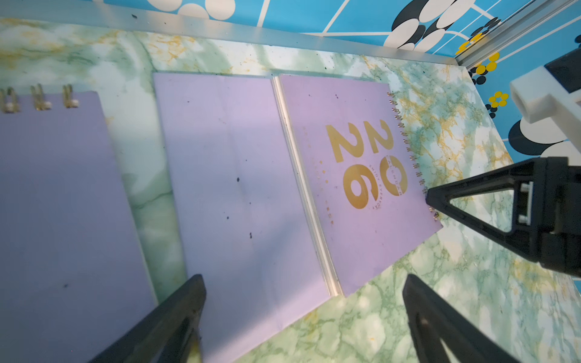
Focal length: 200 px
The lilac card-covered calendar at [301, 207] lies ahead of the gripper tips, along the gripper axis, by 55 millimeters.
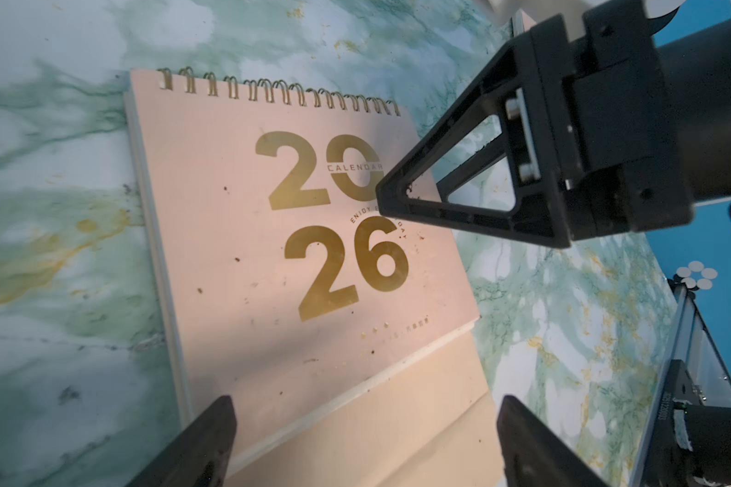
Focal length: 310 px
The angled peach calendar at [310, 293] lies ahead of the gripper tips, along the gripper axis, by 45 millimeters.
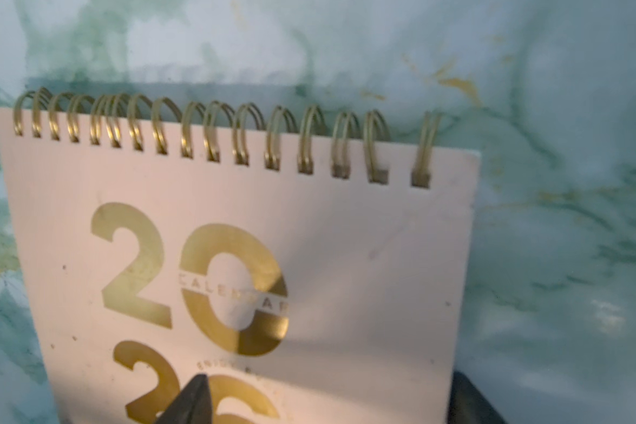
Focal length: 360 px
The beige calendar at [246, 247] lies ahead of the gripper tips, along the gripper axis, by 17 millimeters.
